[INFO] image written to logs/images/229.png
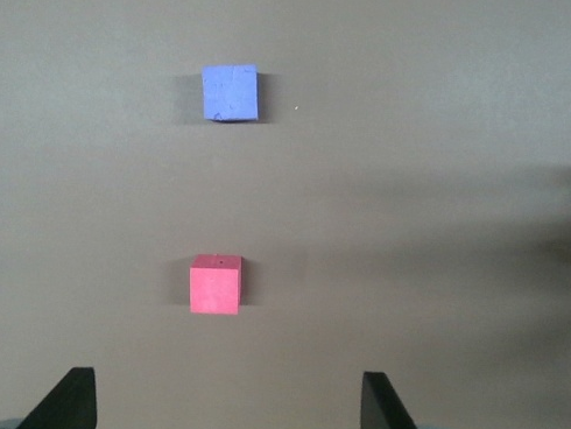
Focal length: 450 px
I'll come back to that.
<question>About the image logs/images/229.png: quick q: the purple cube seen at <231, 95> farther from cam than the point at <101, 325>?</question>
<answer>Nope.</answer>
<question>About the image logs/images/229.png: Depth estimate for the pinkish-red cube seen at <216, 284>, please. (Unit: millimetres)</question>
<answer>553 mm.</answer>
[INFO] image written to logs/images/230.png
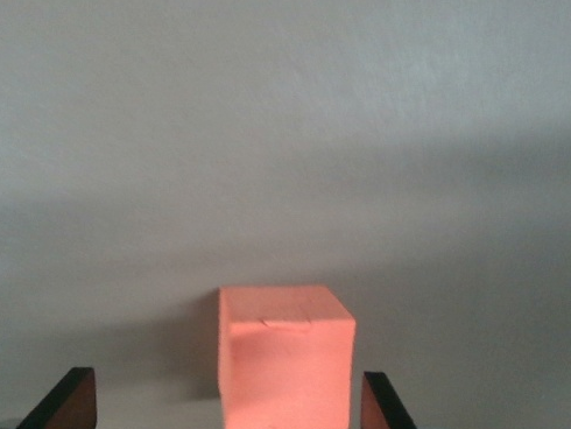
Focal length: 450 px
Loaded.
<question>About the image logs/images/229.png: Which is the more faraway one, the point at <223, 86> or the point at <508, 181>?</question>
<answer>The point at <508, 181>.</answer>
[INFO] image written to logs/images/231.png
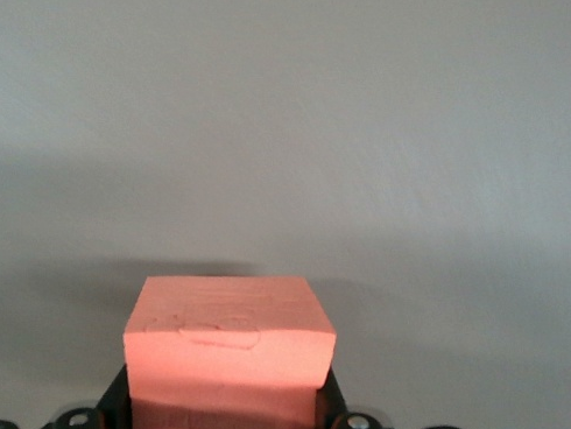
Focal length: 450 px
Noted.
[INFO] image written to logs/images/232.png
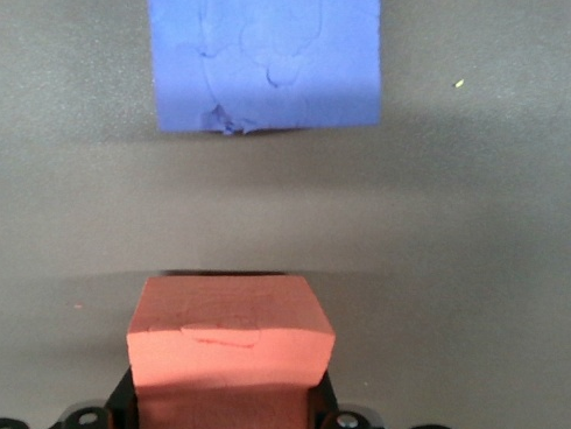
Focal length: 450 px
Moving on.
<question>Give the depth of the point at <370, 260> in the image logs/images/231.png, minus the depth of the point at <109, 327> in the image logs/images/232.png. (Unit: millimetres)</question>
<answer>39 mm.</answer>
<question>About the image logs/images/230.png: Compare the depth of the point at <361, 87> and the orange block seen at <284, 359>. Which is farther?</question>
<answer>The point at <361, 87>.</answer>
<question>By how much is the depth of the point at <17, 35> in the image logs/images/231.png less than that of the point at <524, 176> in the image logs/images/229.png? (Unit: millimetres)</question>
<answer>402 mm.</answer>
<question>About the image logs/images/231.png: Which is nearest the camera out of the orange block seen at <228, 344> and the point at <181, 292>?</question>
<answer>The orange block seen at <228, 344>.</answer>
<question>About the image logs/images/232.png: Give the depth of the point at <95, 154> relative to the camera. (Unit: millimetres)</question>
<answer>177 mm.</answer>
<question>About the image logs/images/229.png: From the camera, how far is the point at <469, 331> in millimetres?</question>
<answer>639 mm.</answer>
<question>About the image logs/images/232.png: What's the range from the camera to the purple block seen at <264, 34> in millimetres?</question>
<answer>123 mm.</answer>
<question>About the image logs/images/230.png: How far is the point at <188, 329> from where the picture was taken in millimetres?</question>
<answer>257 mm.</answer>
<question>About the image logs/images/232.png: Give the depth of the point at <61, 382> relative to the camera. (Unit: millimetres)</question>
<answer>194 mm.</answer>
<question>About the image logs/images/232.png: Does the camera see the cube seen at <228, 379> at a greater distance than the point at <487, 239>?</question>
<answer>Nope.</answer>
